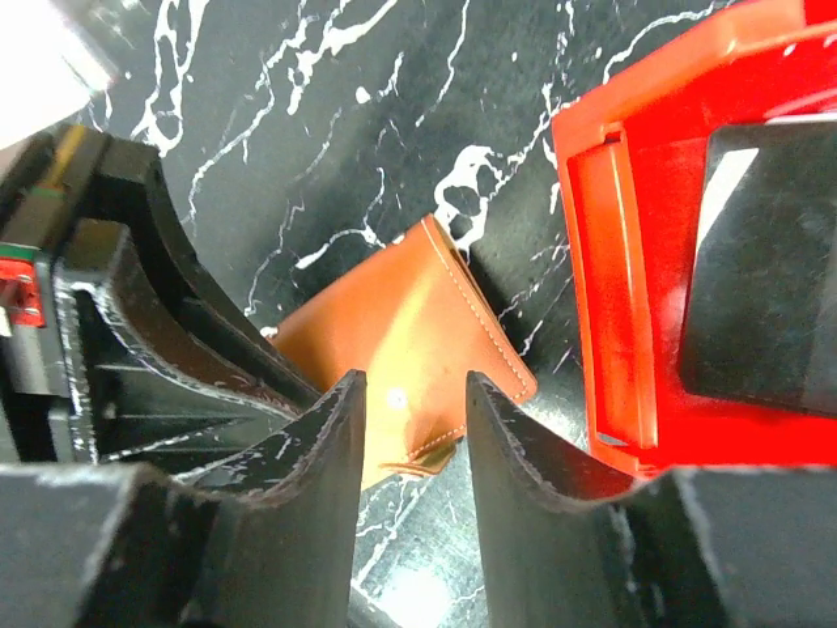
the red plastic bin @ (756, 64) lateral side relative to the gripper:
right
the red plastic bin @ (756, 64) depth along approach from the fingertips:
3.4 cm
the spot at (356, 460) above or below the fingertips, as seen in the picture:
below
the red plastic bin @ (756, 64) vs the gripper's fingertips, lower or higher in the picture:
higher
